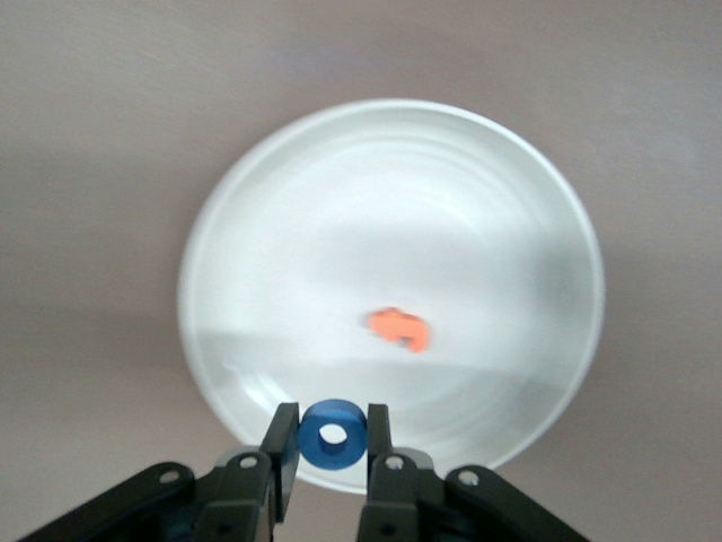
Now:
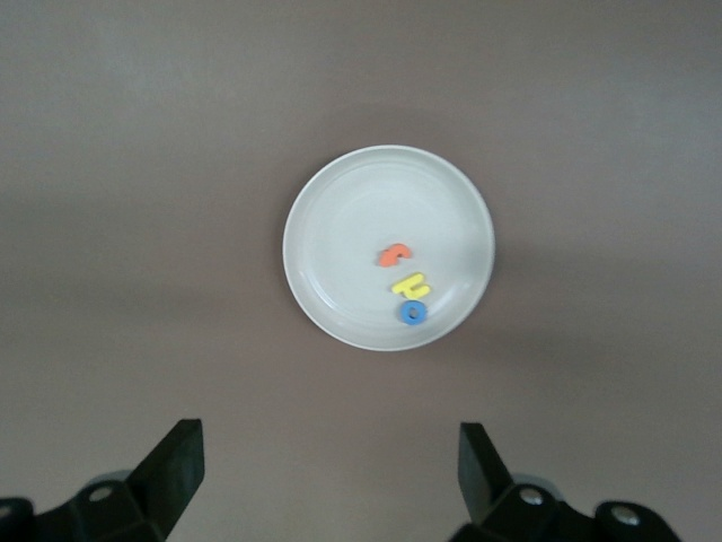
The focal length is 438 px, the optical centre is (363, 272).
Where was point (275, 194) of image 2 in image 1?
[181, 190]
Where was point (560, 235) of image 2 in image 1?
[702, 296]
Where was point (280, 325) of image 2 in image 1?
[188, 428]
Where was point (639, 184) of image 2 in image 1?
out of view
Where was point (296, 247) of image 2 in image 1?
[215, 296]
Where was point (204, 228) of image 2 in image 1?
[42, 247]
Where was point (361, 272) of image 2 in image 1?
[340, 345]
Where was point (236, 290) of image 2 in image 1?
[105, 364]
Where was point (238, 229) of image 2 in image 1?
[108, 253]
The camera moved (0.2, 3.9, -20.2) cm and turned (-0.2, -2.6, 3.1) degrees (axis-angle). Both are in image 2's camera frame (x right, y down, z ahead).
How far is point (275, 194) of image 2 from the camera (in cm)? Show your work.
Match in image 1: (181, 190)
Lens distortion: small
With the camera's turn undone = (181, 190) rotated by (0.2, 2.6, -3.1) degrees = (200, 199)
Parallax in x = 200 - 275 = -75 px
Pixels from centre = 200 - 363 = -163 px
Depth = (focal length × move right - pixels from centre × move ahead) / parallax = (438 × 0.2 - (-163) × (-20.2)) / (-75) = (87.6 - 3292.6) / (-75) = -3205 / (-75) = 42.7 cm
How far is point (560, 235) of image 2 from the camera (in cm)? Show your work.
Match in image 1: (702, 296)
Lens distortion: small
With the camera's turn undone = (702, 296) rotated by (0.2, 2.6, -3.1) degrees = (736, 276)
Parallax in x = 736 - 560 = 176 px
Pixels from centre = 736 - 363 = 373 px
Depth = (focal length × move right - pixels from centre × move ahead) / parallax = (438 × 0.2 - 373 × (-20.2)) / 176 = (87.6 - (-7534.6)) / 176 = 7622.2 / 176 = 43.3 cm
